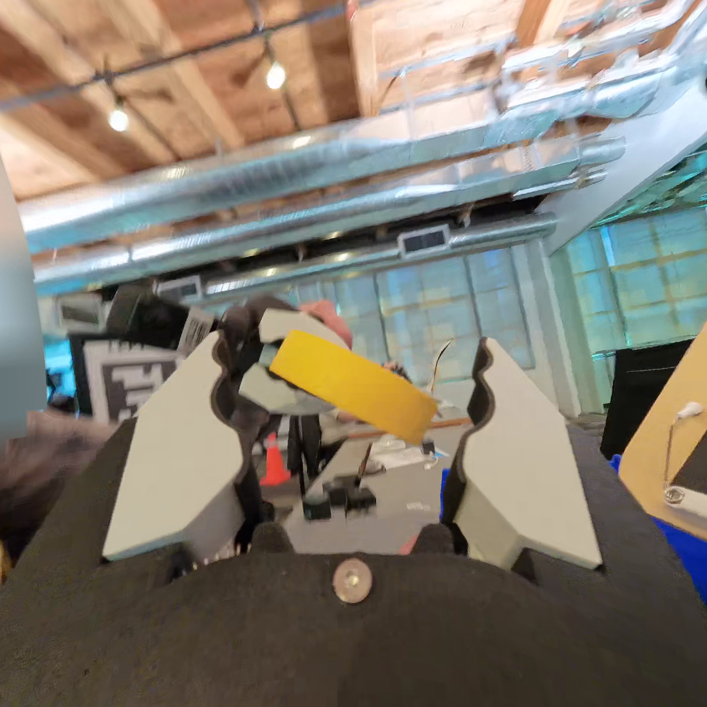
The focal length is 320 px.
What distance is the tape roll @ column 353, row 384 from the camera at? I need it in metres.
0.145 metres
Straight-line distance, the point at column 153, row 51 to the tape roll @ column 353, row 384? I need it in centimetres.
283.6 centimetres
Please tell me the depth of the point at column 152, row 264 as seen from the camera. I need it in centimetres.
361.3 centimetres
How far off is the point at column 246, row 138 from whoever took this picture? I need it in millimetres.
3087 millimetres
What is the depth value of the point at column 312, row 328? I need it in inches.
9.1 inches
